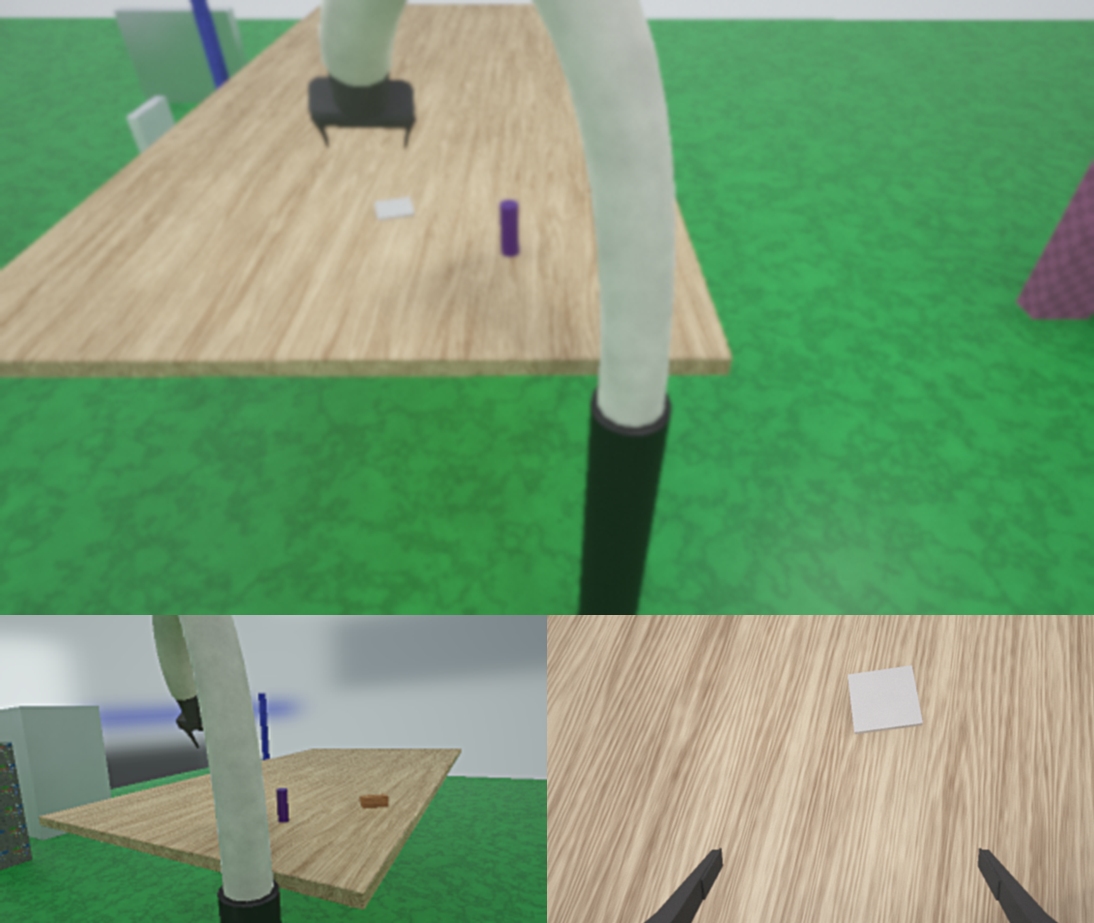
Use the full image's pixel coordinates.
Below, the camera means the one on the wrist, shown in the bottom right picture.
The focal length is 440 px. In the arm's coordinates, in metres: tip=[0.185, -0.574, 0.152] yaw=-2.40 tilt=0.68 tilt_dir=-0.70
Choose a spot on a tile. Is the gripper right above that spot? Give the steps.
Tile: pixel (884, 700)
Where the gripper would land, going straight down: (875, 899)
Offset right in the picture ≈ 0.012 m
Offset up in the picture ≈ 0.168 m
Picture right, in the arm's axes = (cos(yaw), sin(yaw)) = (cos(-2.40), sin(-2.40)) = (-0.737, -0.675)
Picture up, in the arm's axes = (-sin(yaw), cos(yaw)) = (0.675, -0.737)
Move = offset right × picture right + offset up × picture up = 0.012 × (-0.737, -0.675) + 0.168 × (0.675, -0.737) = (0.105, -0.132) m
New position = tip + move = (0.185, -0.574) + (0.105, -0.132) = (0.290, -0.706) m
Length of the move = √(0.105² + (-0.132)²) = 0.169 m
Lined up (within 0.02 m)? 0.169 ≥ 0.02, so no
